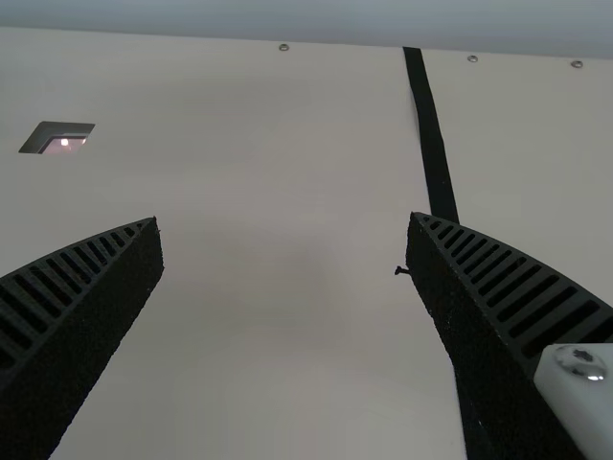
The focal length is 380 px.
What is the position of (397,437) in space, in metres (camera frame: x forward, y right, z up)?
(0.237, 0.057, -0.132)

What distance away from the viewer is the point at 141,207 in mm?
340

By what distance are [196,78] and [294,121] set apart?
147 millimetres

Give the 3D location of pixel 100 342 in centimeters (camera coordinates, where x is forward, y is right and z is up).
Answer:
(8.8, -4.9, -2.7)

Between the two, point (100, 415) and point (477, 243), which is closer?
point (477, 243)

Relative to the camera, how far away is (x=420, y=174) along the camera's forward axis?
374 millimetres

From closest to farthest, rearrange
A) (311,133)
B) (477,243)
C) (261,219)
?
1. (477,243)
2. (261,219)
3. (311,133)

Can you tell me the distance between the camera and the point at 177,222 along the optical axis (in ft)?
1.089

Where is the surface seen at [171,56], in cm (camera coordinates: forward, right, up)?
(49.1, -17.8, 22.8)

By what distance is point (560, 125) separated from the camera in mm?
428

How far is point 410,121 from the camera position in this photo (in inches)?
16.65

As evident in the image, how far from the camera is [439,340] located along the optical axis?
0.903 feet

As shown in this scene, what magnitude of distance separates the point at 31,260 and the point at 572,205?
0.485 metres

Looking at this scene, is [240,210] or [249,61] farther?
[249,61]

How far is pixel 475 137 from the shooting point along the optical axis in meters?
0.410

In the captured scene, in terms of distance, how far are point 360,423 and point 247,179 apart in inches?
9.10

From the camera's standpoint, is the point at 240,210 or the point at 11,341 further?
the point at 240,210

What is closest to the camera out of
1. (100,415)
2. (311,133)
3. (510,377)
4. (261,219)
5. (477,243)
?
(510,377)

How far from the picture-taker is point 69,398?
0.253ft

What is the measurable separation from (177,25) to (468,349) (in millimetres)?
614

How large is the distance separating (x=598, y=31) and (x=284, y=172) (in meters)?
0.492

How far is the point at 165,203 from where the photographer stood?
344 mm

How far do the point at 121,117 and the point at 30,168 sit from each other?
10.4 cm
